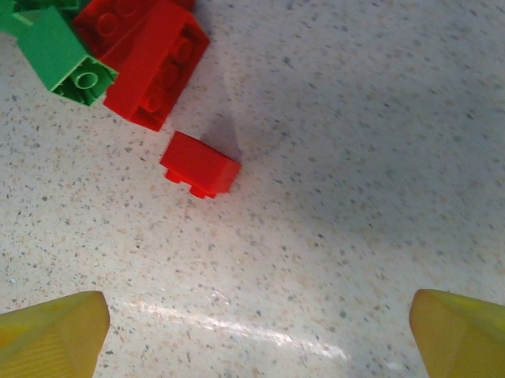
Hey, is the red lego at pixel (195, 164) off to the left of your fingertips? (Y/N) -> Y.
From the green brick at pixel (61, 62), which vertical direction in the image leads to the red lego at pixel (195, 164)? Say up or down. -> Down.
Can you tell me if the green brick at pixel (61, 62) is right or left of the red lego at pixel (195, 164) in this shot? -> Left.
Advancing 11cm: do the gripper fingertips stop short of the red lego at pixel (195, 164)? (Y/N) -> N.
